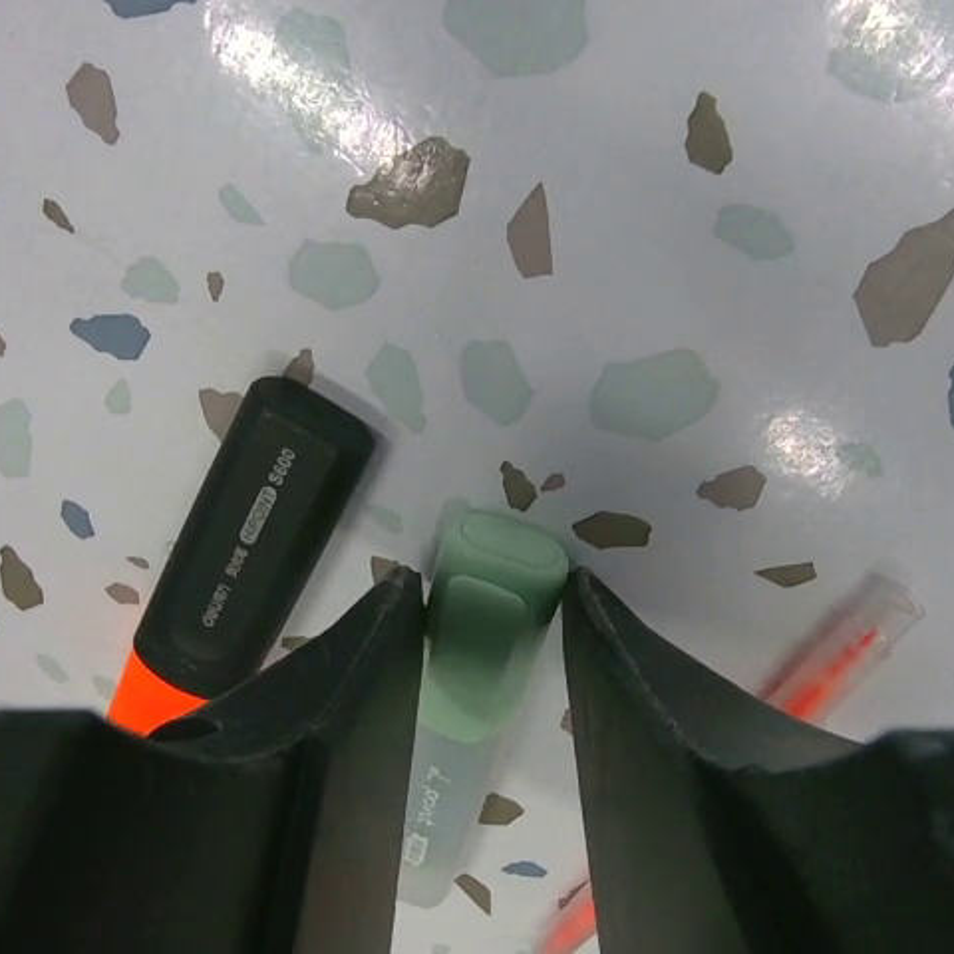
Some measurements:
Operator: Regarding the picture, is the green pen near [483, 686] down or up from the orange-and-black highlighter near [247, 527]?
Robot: down
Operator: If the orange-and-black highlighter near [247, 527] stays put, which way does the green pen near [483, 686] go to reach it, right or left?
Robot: left
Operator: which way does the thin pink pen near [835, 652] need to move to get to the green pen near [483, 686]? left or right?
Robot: left
